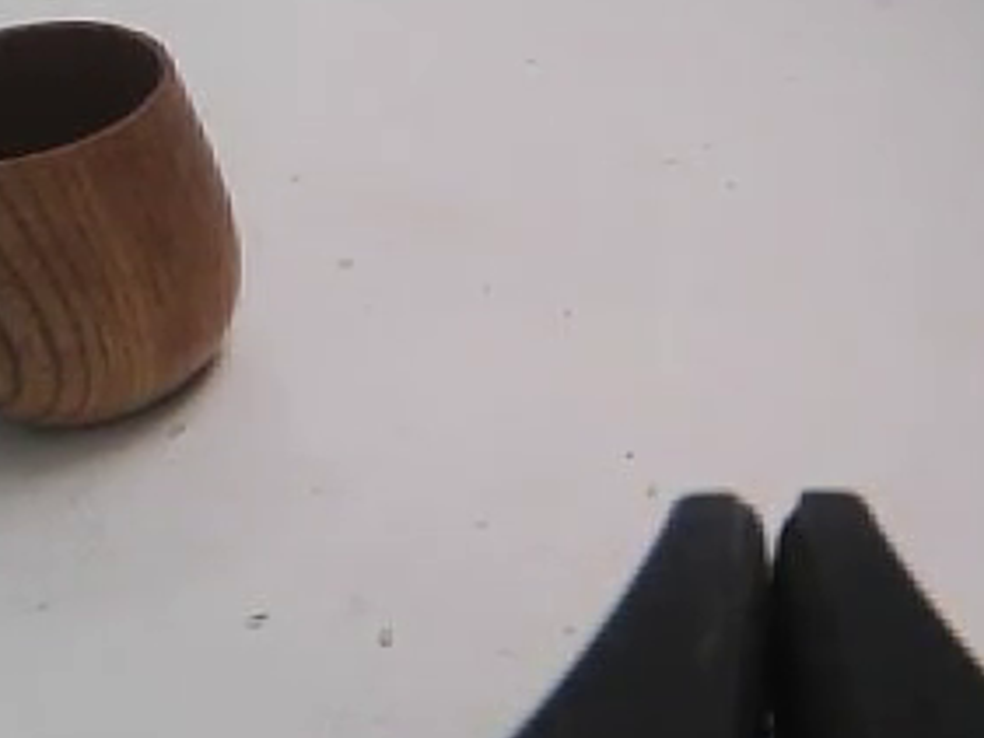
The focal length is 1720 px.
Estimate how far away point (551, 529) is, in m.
0.394
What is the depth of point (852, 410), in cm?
42.9
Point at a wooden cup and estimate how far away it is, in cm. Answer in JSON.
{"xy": [50, 222], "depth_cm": 38.0}
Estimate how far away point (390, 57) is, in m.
0.575
